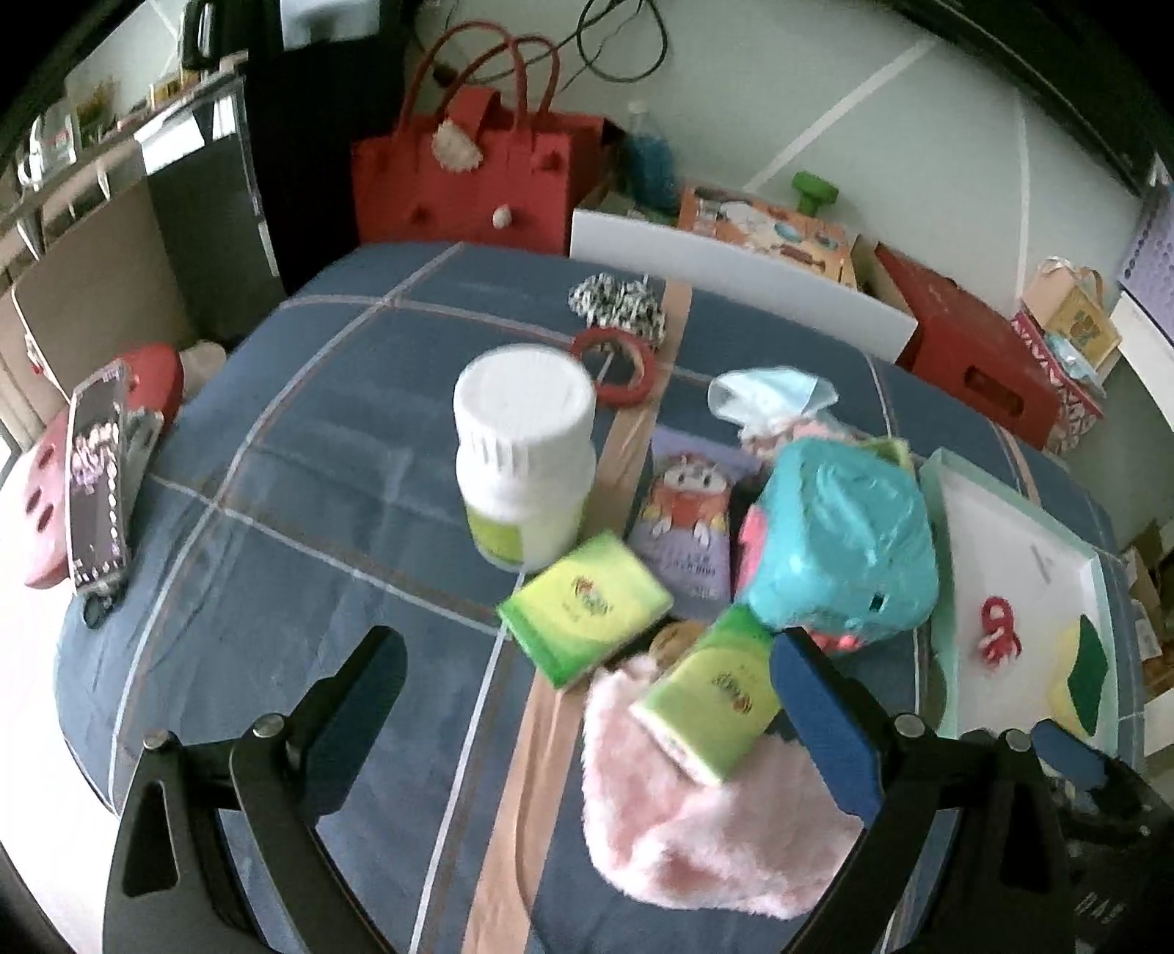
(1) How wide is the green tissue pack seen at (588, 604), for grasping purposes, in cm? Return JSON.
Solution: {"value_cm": 6.2}
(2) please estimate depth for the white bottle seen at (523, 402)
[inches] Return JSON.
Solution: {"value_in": 5.9}
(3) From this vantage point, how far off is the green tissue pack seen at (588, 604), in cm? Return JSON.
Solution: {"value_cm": 18.6}
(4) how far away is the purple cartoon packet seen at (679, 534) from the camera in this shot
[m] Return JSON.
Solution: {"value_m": 0.214}
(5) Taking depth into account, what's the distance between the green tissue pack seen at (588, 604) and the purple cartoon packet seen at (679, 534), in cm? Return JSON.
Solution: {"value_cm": 5.9}
